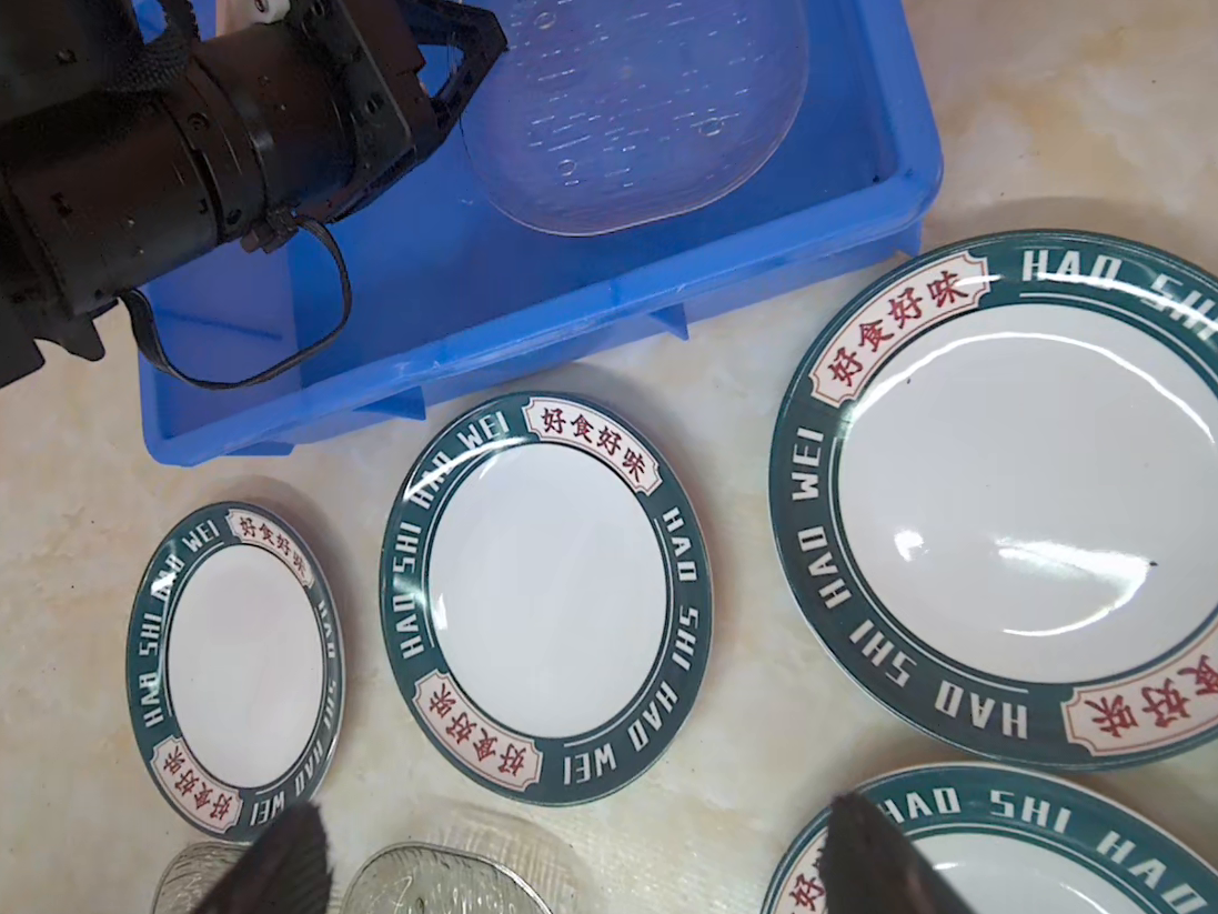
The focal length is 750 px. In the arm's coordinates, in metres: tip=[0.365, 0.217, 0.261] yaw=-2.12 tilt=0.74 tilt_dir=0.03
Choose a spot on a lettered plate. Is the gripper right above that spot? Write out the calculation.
Lettered plate: pixel (543, 585)
Where the gripper would land: (822, 622)
Offset right in the image ≈ -0.136 m
Offset up in the image ≈ 0.008 m
Image right, in the arm's axes = (cos(yaw), sin(yaw)) = (cos(-2.12), sin(-2.12)) = (-0.522, -0.853)
Image up, in the arm's axes = (-sin(yaw), cos(yaw)) = (0.853, -0.522)
Move = offset right × image right + offset up × image up = -0.136 × (-0.522, -0.853) + 0.008 × (0.853, -0.522) = (0.078, 0.112) m
Goal = tip + move = (0.365, 0.217) + (0.078, 0.112) = (0.443, 0.329) m
Distance to move = √(0.078² + 0.112²) = 0.136 m
Lined up (within 0.02 m)? 0.136 ≥ 0.02, so no
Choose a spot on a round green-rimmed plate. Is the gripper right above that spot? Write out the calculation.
Round green-rimmed plate: pixel (232, 626)
Where the gripper would land: (822, 622)
Offset right in the image ≈ -0.349 m
Offset up in the image ≈ -0.021 m
Image right, in the arm's axes = (cos(yaw), sin(yaw)) = (cos(-2.12), sin(-2.12)) = (-0.522, -0.853)
Image up, in the arm's axes = (-sin(yaw), cos(yaw)) = (0.853, -0.522)
Move = offset right × image right + offset up × image up = -0.349 × (-0.522, -0.853) + (-0.021) × (0.853, -0.522) = (0.164, 0.309) m
Goal = tip + move = (0.365, 0.217) + (0.164, 0.309) = (0.529, 0.526) m
Distance to move = √(0.164² + 0.309²) = 0.350 m
Lined up (within 0.02 m)? 0.350 ≥ 0.02, so no
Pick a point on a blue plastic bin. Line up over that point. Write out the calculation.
Blue plastic bin: pixel (254, 302)
Where the gripper would land: (822, 622)
Offset right in the image ≈ -0.313 m
Offset up in the image ≈ 0.159 m
Image right, in the arm's axes = (cos(yaw), sin(yaw)) = (cos(-2.12), sin(-2.12)) = (-0.522, -0.853)
Image up, in the arm's axes = (-sin(yaw), cos(yaw)) = (0.853, -0.522)
Move = offset right × image right + offset up × image up = -0.313 × (-0.522, -0.853) + 0.159 × (0.853, -0.522) = (0.299, 0.184) m
Goal = tip + move = (0.365, 0.217) + (0.299, 0.184) = (0.664, 0.401) m
Distance to move = √(0.299² + 0.184²) = 0.351 m
Lined up already (within 0.02 m)? 0.351 ≥ 0.02, so no
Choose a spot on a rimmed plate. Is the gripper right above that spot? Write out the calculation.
Rimmed plate: pixel (1062, 479)
Where the gripper would land: (822, 622)
Offset right in the image ≈ 0.086 m
Offset up in the image ≈ 0.050 m
Image right, in the arm's axes = (cos(yaw), sin(yaw)) = (cos(-2.12), sin(-2.12)) = (-0.522, -0.853)
Image up, in the arm's axes = (-sin(yaw), cos(yaw)) = (0.853, -0.522)
Move = offset right × image right + offset up × image up = 0.086 × (-0.522, -0.853) + 0.050 × (0.853, -0.522) = (-0.002, -0.099) m
Goal = tip + move = (0.365, 0.217) + (-0.002, -0.099) = (0.363, 0.118) m
Distance to move = √((-0.002)² + (-0.099)²) = 0.099 m
Lined up (within 0.02 m)? 0.099 ≥ 0.02, so no
